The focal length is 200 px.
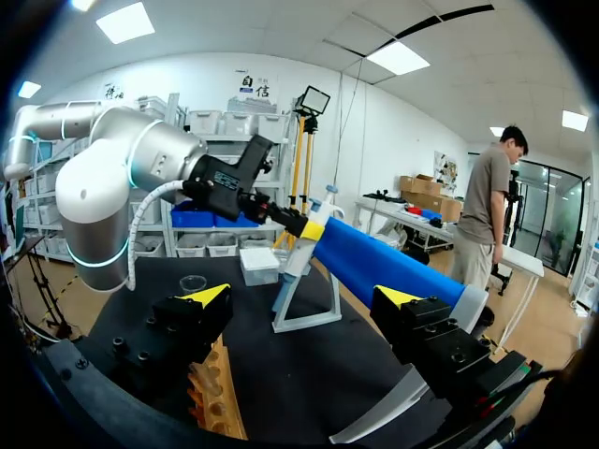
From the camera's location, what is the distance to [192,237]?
76.35 inches

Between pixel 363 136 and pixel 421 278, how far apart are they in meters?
2.930

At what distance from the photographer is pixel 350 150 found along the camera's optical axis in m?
2.631

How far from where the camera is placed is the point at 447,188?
3.692 meters

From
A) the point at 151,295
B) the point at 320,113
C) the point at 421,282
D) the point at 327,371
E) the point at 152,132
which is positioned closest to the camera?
the point at 421,282

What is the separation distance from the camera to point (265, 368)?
0.920 ft

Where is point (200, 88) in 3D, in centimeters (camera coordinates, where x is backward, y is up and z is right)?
(-171.9, 154.4, -121.5)

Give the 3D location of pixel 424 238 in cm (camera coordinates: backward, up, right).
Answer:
(-272.1, -30.3, 192.6)

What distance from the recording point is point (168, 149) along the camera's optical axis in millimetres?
181

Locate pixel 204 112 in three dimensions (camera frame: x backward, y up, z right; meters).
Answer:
(-1.400, 0.939, -0.875)

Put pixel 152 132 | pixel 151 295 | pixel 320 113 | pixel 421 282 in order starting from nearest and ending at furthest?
pixel 421 282, pixel 152 132, pixel 151 295, pixel 320 113

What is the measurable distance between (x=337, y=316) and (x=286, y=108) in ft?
7.828

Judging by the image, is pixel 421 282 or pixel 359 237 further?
pixel 359 237

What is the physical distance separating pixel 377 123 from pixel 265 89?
5.814ft

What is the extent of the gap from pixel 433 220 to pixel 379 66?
206.7 cm

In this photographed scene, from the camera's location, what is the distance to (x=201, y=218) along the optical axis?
63.37 inches

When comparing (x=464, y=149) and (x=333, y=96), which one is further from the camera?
(x=464, y=149)

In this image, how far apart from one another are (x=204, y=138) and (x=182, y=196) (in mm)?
1591

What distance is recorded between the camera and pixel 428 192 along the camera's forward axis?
2.949m

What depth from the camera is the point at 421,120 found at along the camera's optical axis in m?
3.029

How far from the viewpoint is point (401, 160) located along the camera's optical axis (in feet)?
9.931

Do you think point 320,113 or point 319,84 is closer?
point 320,113

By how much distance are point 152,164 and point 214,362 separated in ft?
0.891
